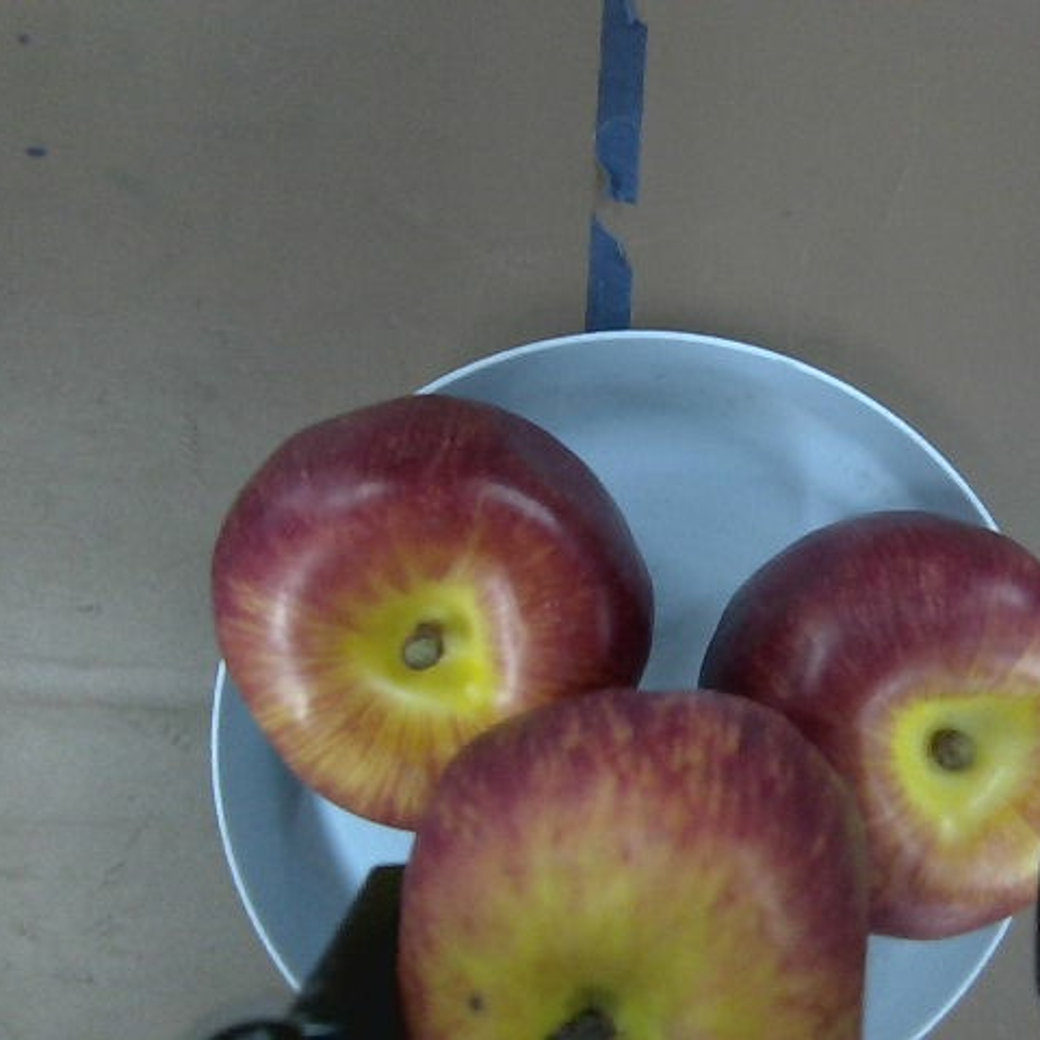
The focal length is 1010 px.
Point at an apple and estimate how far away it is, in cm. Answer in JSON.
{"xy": [427, 575], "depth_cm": 15.9}
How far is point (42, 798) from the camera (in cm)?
23.6
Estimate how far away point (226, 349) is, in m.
0.227
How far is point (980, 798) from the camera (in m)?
0.169
